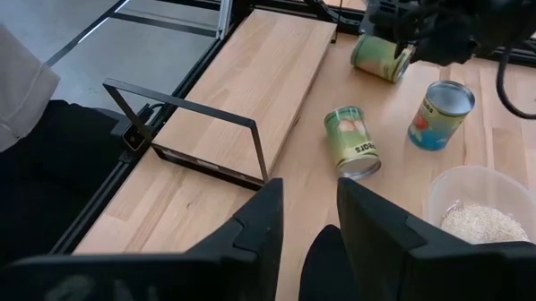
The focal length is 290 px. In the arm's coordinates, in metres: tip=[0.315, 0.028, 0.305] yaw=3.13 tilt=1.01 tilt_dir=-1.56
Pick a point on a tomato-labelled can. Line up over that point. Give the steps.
Tomato-labelled can: pixel (353, 149)
Where the gripper would land: below the image
Offset right in the image: about 0.079 m
Offset up in the image: about 0.197 m
Image right, in the arm's axes = (cos(yaw), sin(yaw)) = (cos(3.13), sin(3.13)) = (-1.000, 0.012)
Image up, in the arm's axes = (-sin(yaw), cos(yaw)) = (-0.012, -1.000)
Move = offset right * image right + offset up * image up = 0.079 * (-1.000, 0.012) + 0.197 * (-0.012, -1.000) = (-0.081, -0.196) m
Goal = tip + move = (0.315, 0.028) + (-0.081, -0.196) = (0.234, -0.168) m
Length of the move = sqrt((-0.081)^2 + (-0.196)^2) = 0.212 m
Lined up already (within 0.02 m)? 0.212 >= 0.02, so no
